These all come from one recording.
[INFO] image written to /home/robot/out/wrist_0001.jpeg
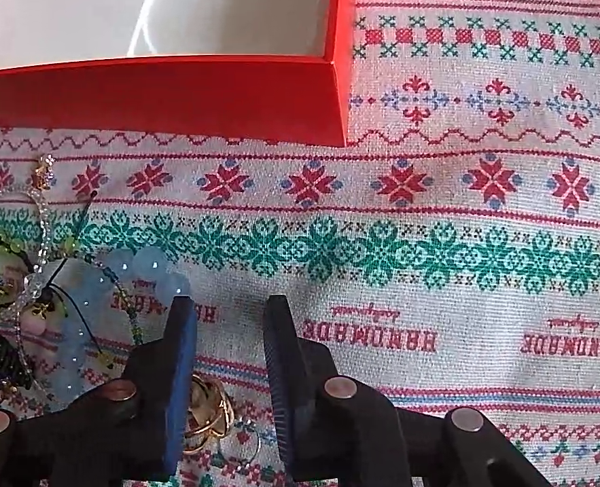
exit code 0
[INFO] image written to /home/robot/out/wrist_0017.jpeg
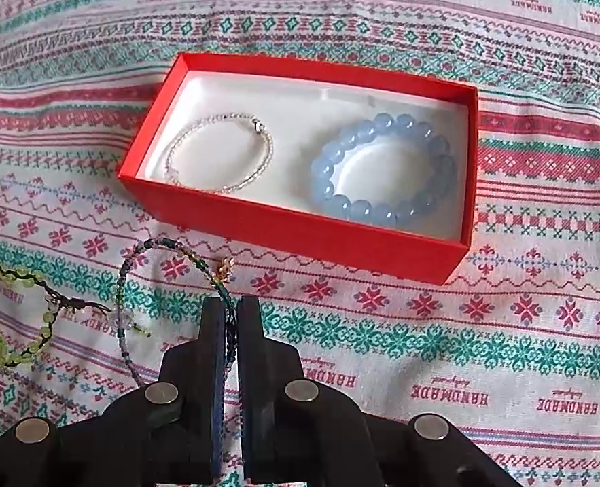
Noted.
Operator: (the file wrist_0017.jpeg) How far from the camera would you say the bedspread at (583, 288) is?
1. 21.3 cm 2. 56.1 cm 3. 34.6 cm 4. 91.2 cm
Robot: 1
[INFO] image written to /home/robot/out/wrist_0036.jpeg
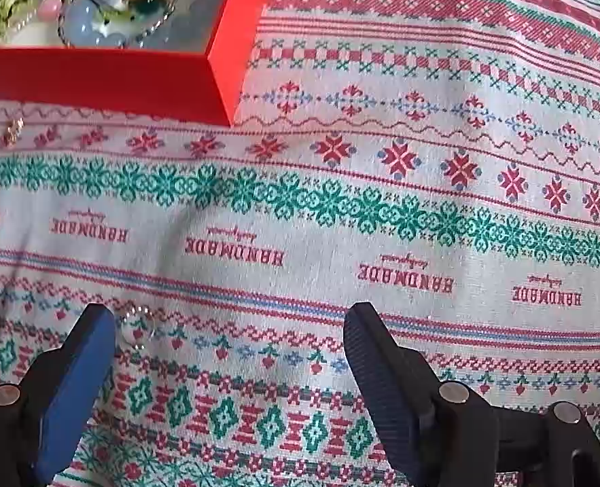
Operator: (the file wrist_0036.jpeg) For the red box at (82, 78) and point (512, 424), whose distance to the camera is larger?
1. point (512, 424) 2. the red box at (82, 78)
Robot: 2
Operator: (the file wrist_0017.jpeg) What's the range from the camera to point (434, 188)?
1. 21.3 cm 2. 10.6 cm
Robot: 1
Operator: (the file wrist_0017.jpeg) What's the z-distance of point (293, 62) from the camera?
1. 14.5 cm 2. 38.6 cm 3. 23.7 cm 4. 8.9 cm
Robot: 3
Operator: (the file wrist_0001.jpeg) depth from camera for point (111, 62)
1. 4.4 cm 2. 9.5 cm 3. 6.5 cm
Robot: 2
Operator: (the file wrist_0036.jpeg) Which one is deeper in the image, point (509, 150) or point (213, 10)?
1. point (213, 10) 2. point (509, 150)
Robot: 2
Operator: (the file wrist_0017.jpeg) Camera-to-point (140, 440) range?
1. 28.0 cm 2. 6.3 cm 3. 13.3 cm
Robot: 2
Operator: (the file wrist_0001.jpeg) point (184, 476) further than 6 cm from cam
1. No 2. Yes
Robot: 2
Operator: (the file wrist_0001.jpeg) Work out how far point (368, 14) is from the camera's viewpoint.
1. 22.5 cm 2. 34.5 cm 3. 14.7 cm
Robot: 3
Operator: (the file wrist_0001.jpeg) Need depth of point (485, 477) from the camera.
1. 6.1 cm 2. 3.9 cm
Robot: 1
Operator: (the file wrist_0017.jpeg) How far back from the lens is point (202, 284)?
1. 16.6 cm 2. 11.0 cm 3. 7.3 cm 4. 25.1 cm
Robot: 4
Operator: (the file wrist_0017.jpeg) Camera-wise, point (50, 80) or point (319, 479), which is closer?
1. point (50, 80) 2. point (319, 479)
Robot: 2
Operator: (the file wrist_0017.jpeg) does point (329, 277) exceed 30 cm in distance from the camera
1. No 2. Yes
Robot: 1
